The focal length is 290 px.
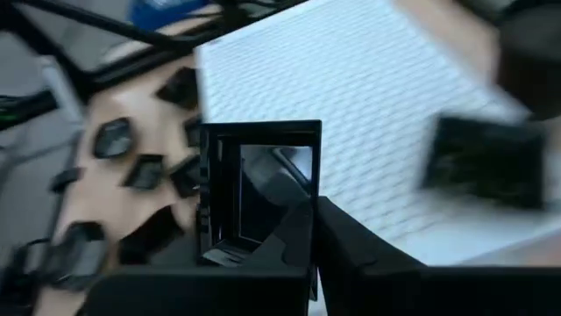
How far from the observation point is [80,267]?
0.353m

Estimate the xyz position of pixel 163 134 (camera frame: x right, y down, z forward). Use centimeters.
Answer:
(-20.4, -4.4, 48.8)

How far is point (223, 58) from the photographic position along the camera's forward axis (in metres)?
0.321

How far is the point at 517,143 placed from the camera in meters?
0.156

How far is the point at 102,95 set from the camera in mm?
619

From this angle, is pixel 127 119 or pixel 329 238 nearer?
pixel 329 238

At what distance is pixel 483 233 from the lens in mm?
154

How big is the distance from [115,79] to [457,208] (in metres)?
0.688

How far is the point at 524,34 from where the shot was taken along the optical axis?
0.287 metres

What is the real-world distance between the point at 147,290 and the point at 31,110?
2.718 ft

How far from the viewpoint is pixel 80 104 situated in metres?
0.597

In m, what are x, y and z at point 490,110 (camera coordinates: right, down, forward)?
(0.141, -0.034, 0.191)

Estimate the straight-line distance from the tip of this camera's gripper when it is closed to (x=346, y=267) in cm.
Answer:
4.4

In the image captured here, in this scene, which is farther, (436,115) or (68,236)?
(68,236)

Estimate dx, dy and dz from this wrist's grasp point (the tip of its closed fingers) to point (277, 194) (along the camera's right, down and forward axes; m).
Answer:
(-0.012, -0.005, 0.005)

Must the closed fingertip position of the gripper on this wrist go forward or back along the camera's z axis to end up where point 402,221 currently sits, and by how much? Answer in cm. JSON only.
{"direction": "forward", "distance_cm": 5.9}

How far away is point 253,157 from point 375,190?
0.329ft

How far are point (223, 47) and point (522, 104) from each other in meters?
0.344

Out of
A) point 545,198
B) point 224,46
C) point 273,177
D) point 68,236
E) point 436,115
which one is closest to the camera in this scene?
point 273,177

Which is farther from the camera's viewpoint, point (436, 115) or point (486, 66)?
point (486, 66)

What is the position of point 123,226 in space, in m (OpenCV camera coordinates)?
(-0.225, 0.092, 0.400)

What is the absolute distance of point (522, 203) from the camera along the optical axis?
15.4cm

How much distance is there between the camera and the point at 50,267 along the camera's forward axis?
360 mm

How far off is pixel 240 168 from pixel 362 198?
3.78 inches

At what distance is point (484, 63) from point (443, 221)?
0.335 metres

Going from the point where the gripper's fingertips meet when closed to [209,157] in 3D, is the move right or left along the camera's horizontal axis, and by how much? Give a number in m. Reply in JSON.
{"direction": "left", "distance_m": 0.041}

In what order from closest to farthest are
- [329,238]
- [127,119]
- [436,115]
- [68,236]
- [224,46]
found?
[329,238] → [436,115] → [224,46] → [68,236] → [127,119]
